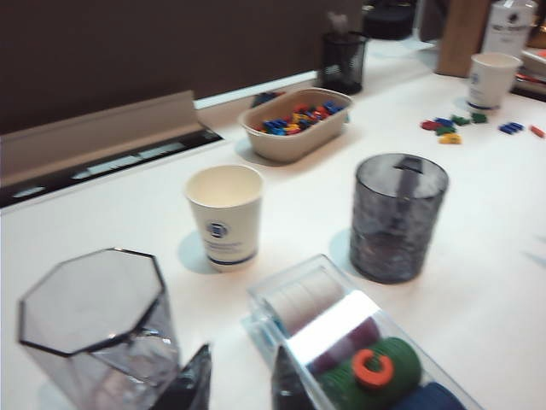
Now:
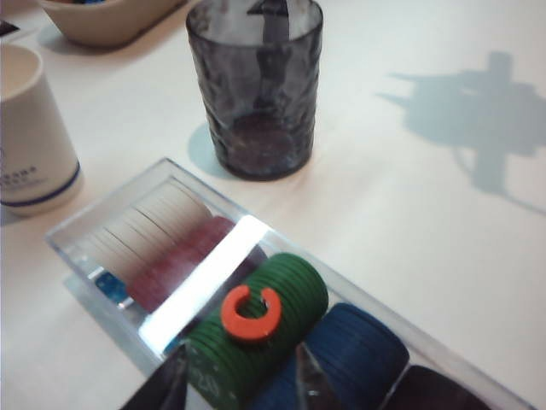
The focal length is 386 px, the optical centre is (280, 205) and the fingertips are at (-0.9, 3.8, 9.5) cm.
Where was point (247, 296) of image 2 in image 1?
[371, 356]
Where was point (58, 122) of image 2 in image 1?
[260, 217]
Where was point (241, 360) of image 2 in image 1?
[361, 397]
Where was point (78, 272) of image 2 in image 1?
[253, 315]
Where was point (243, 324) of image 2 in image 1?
[367, 373]
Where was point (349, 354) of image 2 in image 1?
out of view
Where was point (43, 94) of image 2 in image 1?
[261, 201]
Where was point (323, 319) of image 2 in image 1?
[420, 388]
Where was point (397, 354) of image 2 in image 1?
out of view
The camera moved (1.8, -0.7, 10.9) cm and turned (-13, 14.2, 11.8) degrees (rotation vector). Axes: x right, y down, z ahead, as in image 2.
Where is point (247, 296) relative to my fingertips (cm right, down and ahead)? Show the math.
In image 1: (371, 356)
Lens distortion: small
Corrected for the turn = (371, 356) rotated by (13, -14.2, -11.8) degrees = (289, 249)
Shift in y = 249 - 296 = -47 px
Pixels from centre = 249 - 205 = 44 px
Depth = (focal length * move down - pixels from centre * move ahead) / shift = (386 * (-0.7) - 44 * 10.9) / (-47) = (-270.2 - 479.6) / (-47) = -749.8 / (-47) = 16.0 cm
Right of the camera = (x - centre x) * depth / focal length = (247 - 280) * 16.0 / 386 = -1.4 cm
Down from the camera = (y - centre y) * depth / focal length = (296 - 205) * 16.0 / 386 = 3.8 cm
Offset = (right, down, depth) - fingertips = (-1.4, 3.8, 16.0) - (-0.9, 3.8, 9.5) = (-0.5, 0.0, 6.5) cm
Is that point where the fingertips would close? no
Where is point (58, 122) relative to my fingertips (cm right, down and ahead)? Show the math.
In image 1: (260, 217)
Lens distortion: small
Corrected for the turn = (260, 217) rotated by (13, -14.2, -11.8) degrees = (153, 142)
Shift in x = 153 - 58 = 95 px
Pixels from centre = 153 - 280 = -127 px
Depth = (focal length * move right - pixels from centre * move ahead) / shift = (386 * 1.8 - (-127) * 10.9) / 95 = (694.8 - (-1384.3)) / 95 = 2079.1 / 95 = 21.9 cm
Right of the camera = (x - centre x) * depth / focal length = (58 - 280) * 21.9 / 386 = -12.6 cm
Down from the camera = (y - centre y) * depth / focal length = (122 - 205) * 21.9 / 386 = -4.7 cm
Offset = (right, down, depth) - fingertips = (-12.6, -4.7, 21.9) - (-0.9, 3.8, 9.5) = (-11.7, -8.5, 12.4) cm
Is that point where the fingertips would close? no
